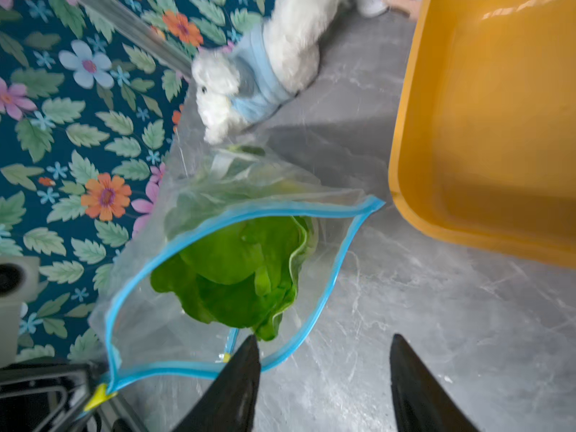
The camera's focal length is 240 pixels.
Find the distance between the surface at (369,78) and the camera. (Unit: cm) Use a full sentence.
From where the picture was taken, the surface at (369,78) is about 31.0cm away.
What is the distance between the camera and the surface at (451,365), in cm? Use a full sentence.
The surface at (451,365) is at a depth of 18.8cm.
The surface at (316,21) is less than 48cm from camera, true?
yes
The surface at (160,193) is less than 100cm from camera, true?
yes
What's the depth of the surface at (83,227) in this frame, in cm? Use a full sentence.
The surface at (83,227) lies at roughly 62.5cm from the camera.
